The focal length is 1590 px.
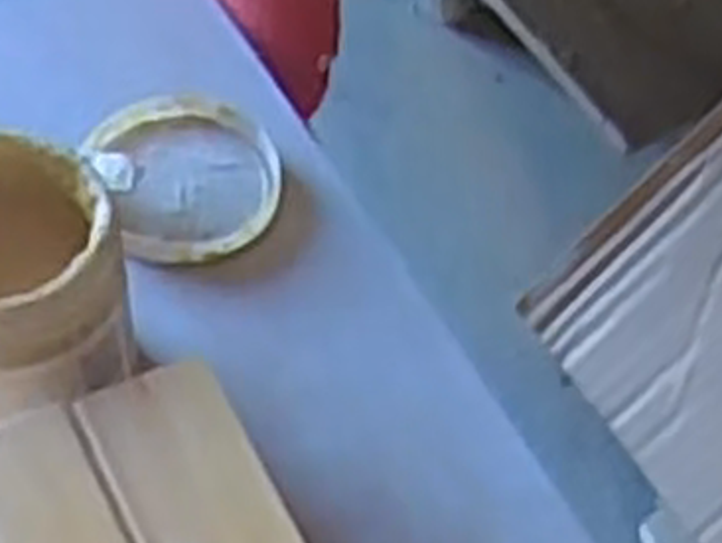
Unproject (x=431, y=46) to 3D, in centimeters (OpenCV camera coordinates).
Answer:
(5.9, -18.7, 133.9)

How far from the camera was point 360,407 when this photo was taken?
619mm

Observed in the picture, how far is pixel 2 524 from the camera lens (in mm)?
505

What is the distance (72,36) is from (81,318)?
0.768ft

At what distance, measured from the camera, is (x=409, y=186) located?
1.197 metres

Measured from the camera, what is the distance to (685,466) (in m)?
0.614

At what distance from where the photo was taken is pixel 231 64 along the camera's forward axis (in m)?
0.745

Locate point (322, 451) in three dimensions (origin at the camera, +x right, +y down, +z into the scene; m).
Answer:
(-0.015, 0.068, 0.602)

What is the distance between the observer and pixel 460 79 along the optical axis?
51.05 inches

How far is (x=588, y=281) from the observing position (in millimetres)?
648

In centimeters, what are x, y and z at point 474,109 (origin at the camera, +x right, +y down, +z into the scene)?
(9.0, -12.7, 126.7)

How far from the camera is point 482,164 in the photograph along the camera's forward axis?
120.8 cm

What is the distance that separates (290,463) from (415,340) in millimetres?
82

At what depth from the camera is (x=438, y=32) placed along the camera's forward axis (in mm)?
1358

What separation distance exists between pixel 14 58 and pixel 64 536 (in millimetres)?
302

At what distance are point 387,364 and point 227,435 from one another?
0.123 metres
